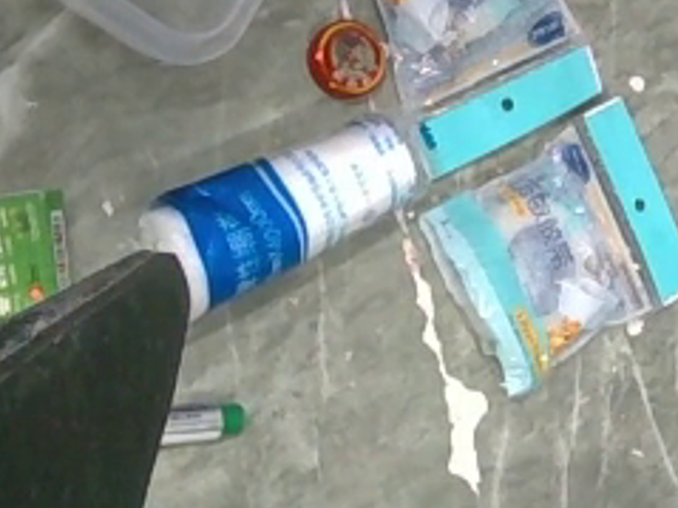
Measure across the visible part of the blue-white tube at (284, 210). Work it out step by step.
Real size ≈ 3.2 cm
Edge pixels: (258, 160), (310, 258)
Size in pixels = √((310 − 258)² + (258 − 160)²) = 111 px
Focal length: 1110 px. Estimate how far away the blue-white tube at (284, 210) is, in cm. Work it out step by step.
Depth = focal length × real size ÷ size in pixels = 1110 × 3.2 ÷ 111 = 32.0 cm
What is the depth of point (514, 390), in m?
0.38
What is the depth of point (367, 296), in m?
0.36
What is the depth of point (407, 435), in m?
0.36
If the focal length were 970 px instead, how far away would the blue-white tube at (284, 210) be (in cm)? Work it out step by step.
Depth = focal length × real size ÷ size in pixels = 970 × 3.2 ÷ 111 = 28.0 cm
